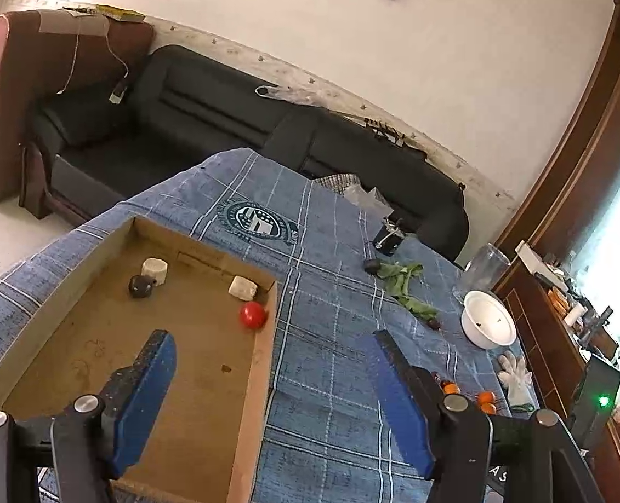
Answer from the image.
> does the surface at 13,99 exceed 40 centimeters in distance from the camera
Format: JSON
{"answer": true}
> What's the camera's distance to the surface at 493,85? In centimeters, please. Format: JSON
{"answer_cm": 145}
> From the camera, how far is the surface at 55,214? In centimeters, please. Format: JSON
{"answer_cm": 127}
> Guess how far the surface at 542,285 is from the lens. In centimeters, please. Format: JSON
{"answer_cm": 105}
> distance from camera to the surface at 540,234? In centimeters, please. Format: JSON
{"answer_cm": 124}
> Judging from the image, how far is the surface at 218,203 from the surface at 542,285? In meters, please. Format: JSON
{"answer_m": 1.17}
